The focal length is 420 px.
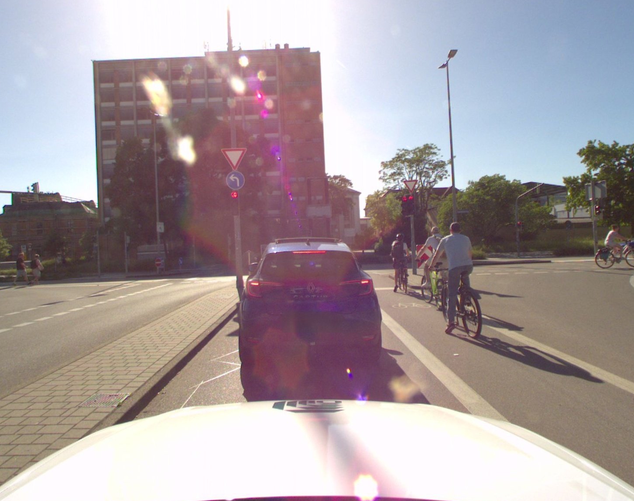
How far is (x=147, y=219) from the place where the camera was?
169 ft

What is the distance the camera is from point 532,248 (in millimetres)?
44286

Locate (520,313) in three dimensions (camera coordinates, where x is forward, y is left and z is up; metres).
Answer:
(8.79, -4.08, -1.26)

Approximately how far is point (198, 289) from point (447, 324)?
410 inches

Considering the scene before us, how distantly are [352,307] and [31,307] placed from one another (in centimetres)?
1183

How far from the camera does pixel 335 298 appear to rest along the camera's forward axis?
503 centimetres

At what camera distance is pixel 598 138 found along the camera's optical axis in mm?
46538

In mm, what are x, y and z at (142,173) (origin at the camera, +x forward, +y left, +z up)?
(49334, 20878, 8994)

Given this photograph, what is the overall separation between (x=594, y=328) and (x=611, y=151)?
157 feet

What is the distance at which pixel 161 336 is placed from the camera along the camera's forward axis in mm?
6470

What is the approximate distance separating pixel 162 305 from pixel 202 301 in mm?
1345

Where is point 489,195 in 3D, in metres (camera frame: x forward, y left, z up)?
(43.36, -17.27, 5.54)

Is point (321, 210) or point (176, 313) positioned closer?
point (176, 313)

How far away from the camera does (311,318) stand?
4918 mm

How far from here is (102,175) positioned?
77659 millimetres

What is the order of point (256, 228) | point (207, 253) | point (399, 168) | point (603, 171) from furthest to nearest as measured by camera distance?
point (399, 168), point (207, 253), point (256, 228), point (603, 171)

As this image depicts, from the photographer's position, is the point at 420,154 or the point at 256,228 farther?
the point at 420,154

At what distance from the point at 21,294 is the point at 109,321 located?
12.1m

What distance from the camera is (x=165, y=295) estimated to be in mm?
13826

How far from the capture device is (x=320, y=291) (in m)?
5.01

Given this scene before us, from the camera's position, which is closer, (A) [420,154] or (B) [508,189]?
(B) [508,189]

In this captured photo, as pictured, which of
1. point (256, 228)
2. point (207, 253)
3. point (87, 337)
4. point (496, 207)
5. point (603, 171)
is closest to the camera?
point (87, 337)

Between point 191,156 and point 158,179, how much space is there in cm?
487
